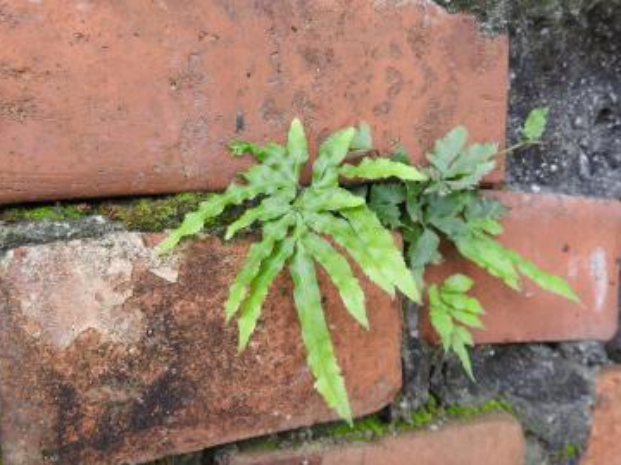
Which is nearer to the camera, would you say: pixel (80,355) or pixel (504,214)? Use a full sentence.
Pixel (80,355) and pixel (504,214) differ in depth, and the closer of them is pixel (80,355).
So how far away from us is the mossy brick located at (161,353) in this picture (centimetres)? Use a full sentence.
The range from the camera to the mossy brick located at (161,353) is 39.8 centimetres.
Depth to the serrated leaf located at (318,334), please. Measure in centimetres. Use a full sentence.
The picture puts the serrated leaf located at (318,334) at a depth of 39.5 centimetres.
